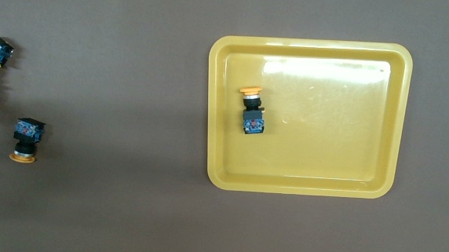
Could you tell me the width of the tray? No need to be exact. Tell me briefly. 13 inches
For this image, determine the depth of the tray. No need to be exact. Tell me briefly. Maybe 22 inches.
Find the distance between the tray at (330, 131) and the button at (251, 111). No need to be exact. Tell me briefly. Best guess: 6 inches.
